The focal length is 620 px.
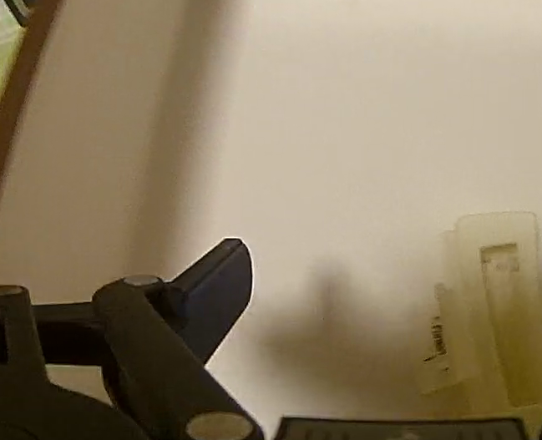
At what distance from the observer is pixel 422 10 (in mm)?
280

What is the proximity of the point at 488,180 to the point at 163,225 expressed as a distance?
0.138m

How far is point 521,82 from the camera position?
0.263 meters

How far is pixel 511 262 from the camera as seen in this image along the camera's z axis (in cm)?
21.5

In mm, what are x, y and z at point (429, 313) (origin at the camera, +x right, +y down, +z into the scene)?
(60, 38, 237)

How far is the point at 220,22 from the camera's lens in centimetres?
29.1

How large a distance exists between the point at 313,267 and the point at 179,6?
0.135m

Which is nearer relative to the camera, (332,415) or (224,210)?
(332,415)

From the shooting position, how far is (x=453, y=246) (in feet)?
0.738

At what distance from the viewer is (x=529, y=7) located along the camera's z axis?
0.274 metres

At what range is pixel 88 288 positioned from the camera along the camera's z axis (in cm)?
21.2

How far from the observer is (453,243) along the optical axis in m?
0.225

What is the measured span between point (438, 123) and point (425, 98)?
0.046 ft

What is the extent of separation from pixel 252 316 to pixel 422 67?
135mm

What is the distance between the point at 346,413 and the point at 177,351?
16.0cm

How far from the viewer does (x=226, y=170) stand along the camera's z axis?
0.877 ft

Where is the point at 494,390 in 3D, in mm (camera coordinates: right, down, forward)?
(76, 63, 206)

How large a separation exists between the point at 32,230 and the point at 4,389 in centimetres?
10.7

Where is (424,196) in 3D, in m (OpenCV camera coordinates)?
(0.063, -0.009, 0.253)
